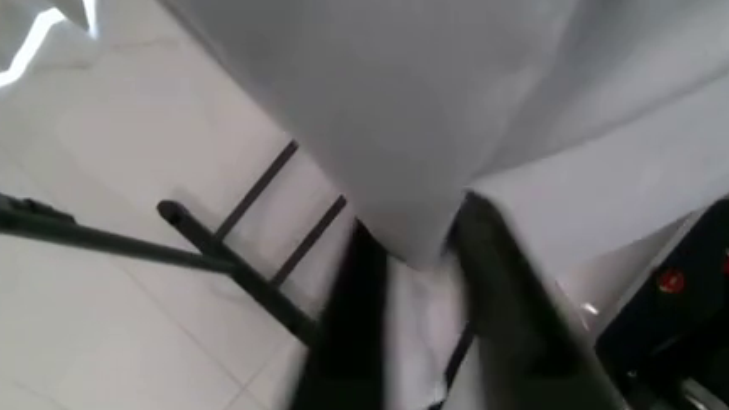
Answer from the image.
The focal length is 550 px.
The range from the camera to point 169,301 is 40.3 in.
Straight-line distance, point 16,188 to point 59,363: 14.5 in.
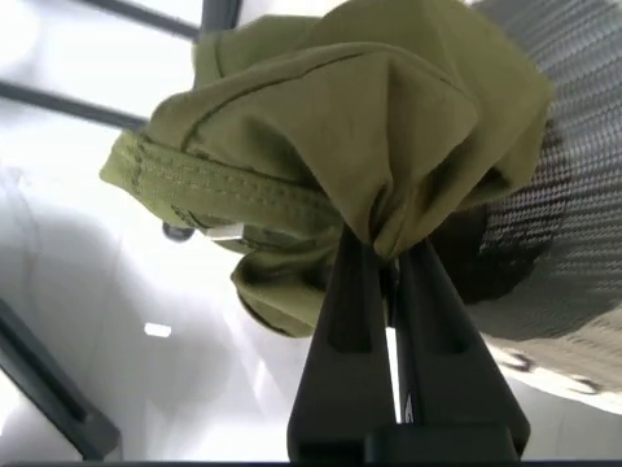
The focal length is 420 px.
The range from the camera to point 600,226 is 19.5 in.
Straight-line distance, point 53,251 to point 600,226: 27.0 in.
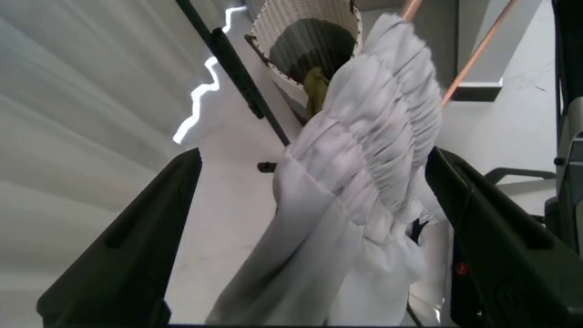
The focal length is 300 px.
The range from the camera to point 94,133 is 41.1 in.
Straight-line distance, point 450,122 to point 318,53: 24.5 in.
